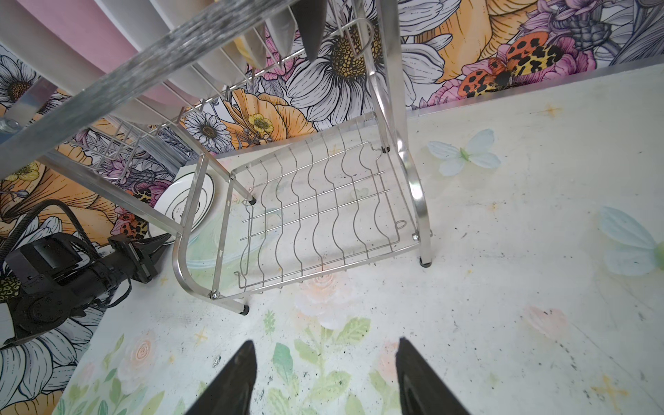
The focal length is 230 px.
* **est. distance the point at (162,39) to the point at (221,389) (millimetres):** 127
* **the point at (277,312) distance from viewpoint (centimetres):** 37.7
